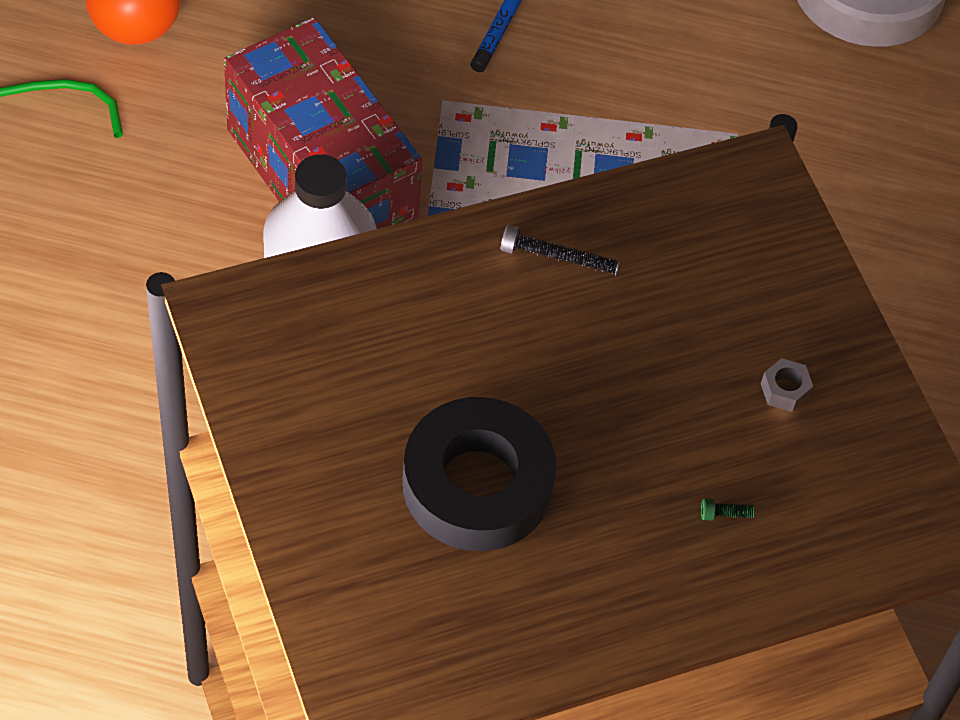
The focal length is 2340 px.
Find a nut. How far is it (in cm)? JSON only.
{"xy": [792, 375], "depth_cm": 103.7}
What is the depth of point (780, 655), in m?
1.127
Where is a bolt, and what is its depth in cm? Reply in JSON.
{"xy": [555, 251], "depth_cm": 105.9}
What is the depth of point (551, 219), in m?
1.079
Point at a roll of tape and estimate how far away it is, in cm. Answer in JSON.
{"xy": [469, 511], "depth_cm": 97.6}
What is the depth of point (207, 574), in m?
1.287
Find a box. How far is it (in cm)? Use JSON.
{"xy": [319, 113], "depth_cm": 153.9}
